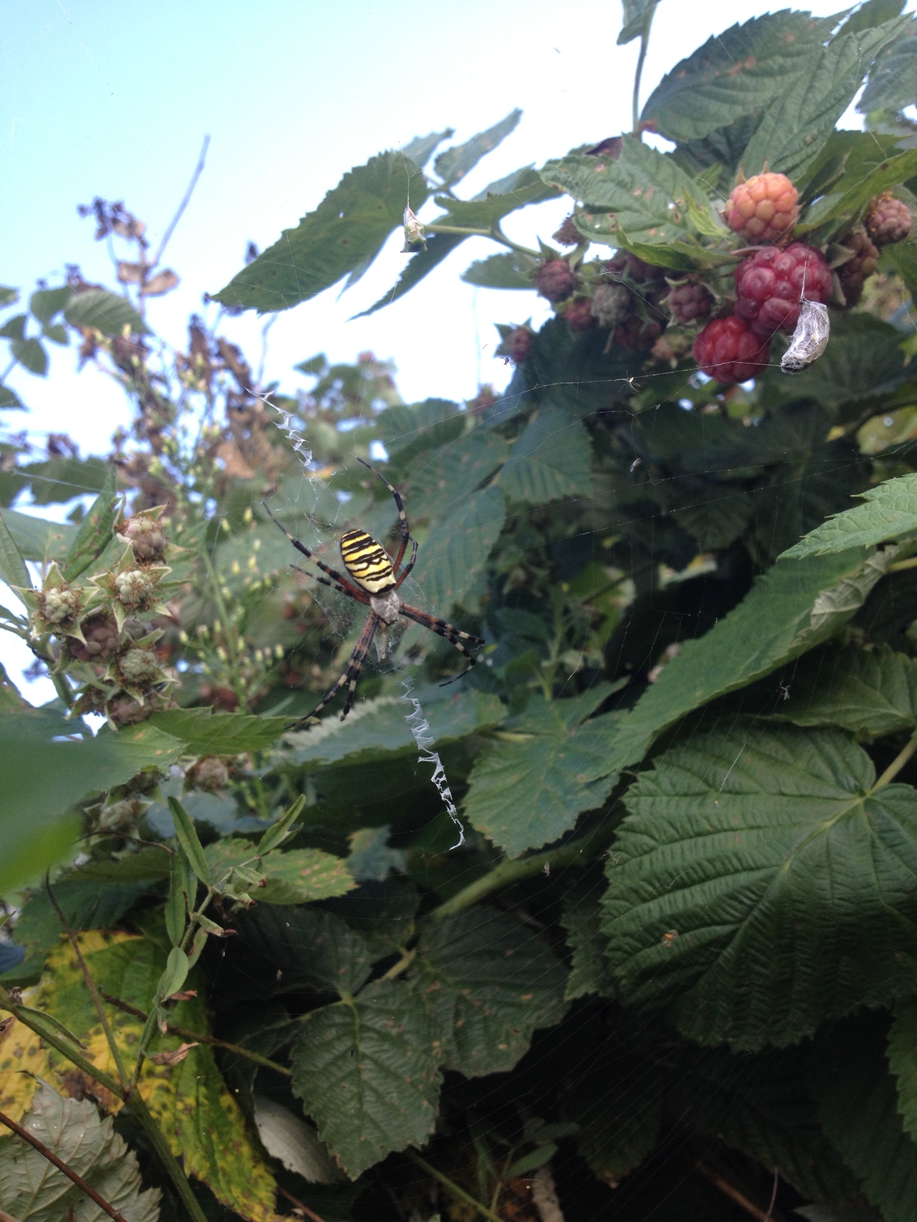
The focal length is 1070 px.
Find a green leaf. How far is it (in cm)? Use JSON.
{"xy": [752, 641], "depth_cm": 20.8}
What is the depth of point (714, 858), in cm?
20.1
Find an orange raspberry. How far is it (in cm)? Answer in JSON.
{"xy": [763, 208], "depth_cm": 20.4}
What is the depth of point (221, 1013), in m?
0.21
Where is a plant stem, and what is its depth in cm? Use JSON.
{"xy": [526, 870], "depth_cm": 22.9}
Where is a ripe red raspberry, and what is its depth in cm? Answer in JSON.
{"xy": [780, 286], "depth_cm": 20.2}
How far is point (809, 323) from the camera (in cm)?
19.8
